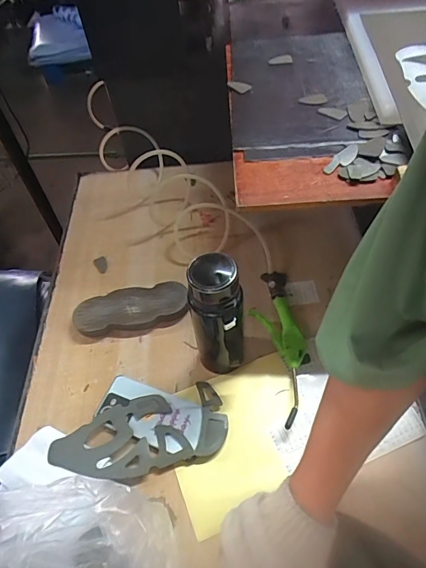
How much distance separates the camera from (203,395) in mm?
638

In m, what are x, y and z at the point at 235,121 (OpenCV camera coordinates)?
(0.035, -0.251, 0.638)

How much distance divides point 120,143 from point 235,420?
2.315 feet

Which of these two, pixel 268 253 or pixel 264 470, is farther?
pixel 268 253

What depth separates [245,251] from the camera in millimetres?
814

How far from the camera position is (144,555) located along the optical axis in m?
0.362

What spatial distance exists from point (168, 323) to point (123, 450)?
22.1 centimetres

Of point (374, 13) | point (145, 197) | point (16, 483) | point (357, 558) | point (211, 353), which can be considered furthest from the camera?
point (145, 197)

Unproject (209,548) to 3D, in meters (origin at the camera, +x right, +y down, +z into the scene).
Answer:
(-0.004, 0.339, 0.529)

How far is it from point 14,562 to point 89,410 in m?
0.249

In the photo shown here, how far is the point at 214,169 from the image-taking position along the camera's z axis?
1001 mm

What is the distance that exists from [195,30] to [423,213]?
85.8cm

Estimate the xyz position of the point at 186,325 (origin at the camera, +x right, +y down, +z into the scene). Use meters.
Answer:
(-0.046, 0.074, 0.724)

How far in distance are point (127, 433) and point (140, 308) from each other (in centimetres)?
21.3

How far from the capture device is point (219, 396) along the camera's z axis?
2.107 ft

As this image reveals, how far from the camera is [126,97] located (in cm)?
88.8

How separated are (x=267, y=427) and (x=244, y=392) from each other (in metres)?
0.062

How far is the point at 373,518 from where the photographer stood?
0.545 m

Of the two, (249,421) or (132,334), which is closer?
(249,421)

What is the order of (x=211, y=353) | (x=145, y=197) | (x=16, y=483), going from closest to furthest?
(x=16, y=483) → (x=211, y=353) → (x=145, y=197)

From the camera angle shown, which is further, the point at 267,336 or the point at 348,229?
the point at 348,229

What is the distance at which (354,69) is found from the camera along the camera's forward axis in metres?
0.709

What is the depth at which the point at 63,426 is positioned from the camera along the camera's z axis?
0.631m
